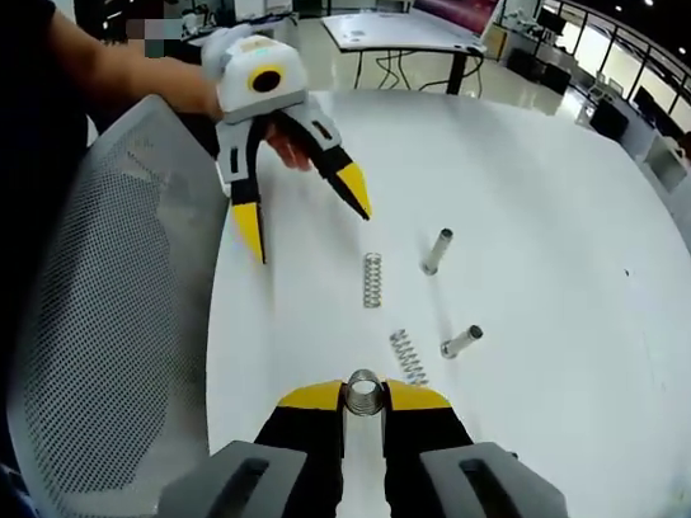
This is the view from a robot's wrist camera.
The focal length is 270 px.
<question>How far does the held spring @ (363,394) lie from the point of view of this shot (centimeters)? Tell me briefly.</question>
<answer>10.8 cm from the camera.</answer>
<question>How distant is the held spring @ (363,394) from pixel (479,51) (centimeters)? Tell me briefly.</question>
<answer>Looks like 50.6 cm.</answer>
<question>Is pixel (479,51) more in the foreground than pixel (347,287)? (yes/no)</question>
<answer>No.</answer>
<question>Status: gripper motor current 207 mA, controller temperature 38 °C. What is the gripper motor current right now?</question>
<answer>207 mA</answer>
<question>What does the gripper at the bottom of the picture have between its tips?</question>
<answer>It is holding a metal coil spring between its yellow tips.</answer>
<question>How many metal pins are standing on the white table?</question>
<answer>There are two metal pins on the table.</answer>
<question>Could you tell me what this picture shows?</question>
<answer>A gripper with yellow tips holds a coil over a white table with small metal parts on it, while a person's arm holds a second, similar gripper nearby.</answer>
